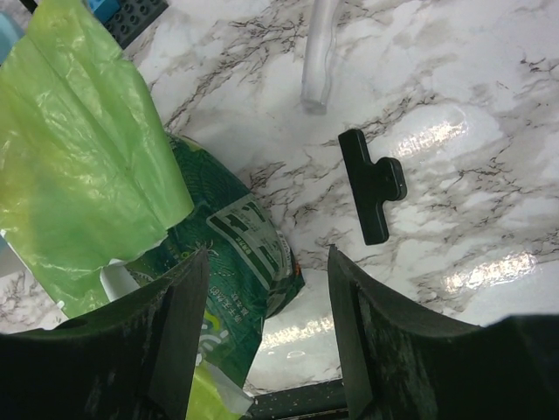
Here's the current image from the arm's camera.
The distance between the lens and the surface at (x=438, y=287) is 28.5 cm.
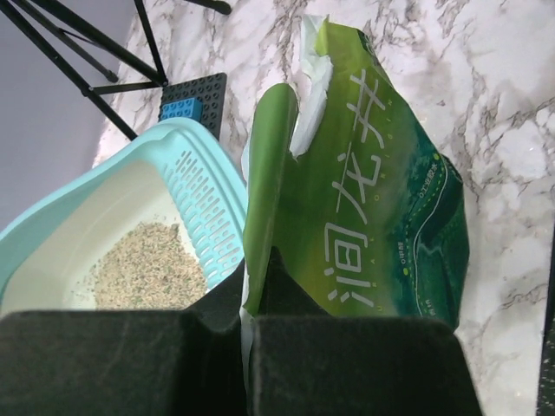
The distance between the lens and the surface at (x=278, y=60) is 48.6 cm.
